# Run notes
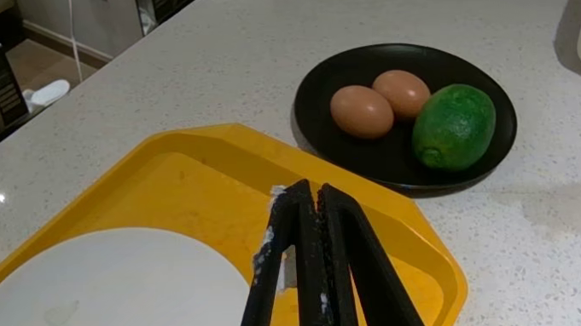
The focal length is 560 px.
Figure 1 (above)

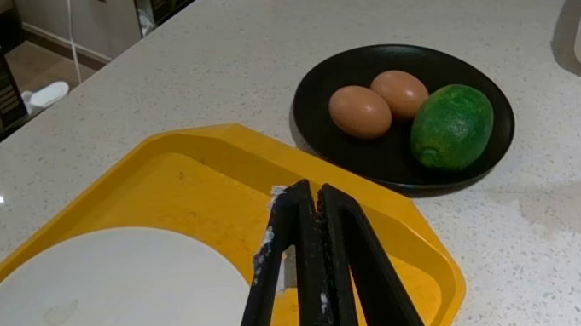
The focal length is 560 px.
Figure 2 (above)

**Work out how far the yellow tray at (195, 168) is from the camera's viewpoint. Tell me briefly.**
That's 49.0 cm.

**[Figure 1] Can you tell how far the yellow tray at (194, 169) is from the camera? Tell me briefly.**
Close to 48.6 cm.

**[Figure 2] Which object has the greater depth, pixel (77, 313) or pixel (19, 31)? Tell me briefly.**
Pixel (19, 31) is farther.

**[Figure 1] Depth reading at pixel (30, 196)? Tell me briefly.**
Roughly 46.0 cm from the viewpoint.

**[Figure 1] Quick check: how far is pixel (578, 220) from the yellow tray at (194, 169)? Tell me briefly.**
Estimated: 32.5 cm.

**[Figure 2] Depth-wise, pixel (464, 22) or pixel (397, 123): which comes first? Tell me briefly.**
Pretty sure it's pixel (397, 123).

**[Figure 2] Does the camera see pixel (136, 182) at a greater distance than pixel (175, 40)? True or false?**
False.

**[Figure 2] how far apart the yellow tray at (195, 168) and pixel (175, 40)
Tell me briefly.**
It's about 21.1 cm.

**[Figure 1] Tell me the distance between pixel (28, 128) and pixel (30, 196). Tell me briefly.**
That's roughly 8.9 cm.

